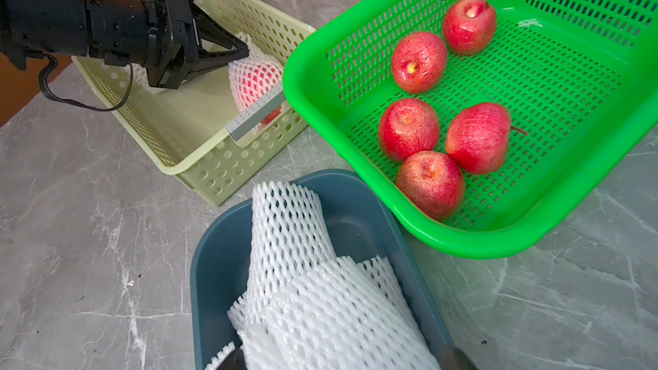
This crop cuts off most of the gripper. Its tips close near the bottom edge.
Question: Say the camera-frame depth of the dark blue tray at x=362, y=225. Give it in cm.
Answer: 31.3 cm.

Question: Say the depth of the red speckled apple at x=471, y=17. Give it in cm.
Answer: 36.6 cm.

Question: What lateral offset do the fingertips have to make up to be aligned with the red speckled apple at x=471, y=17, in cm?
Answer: Right by 14.4 cm.

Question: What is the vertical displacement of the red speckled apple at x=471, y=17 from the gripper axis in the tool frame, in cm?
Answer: Up by 8.9 cm.

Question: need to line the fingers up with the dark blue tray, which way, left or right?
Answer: Right.

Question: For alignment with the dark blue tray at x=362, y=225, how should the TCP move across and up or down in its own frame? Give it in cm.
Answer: Right by 1.5 cm, down by 8.4 cm.

